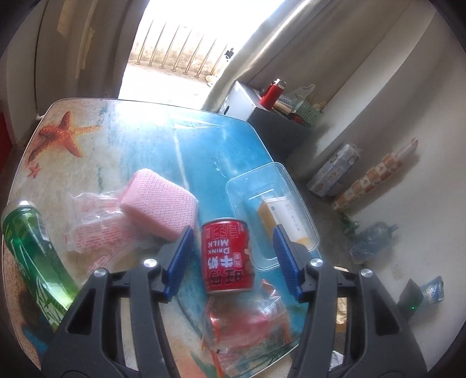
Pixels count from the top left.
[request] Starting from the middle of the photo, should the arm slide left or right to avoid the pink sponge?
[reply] right
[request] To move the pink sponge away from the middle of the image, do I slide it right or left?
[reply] left
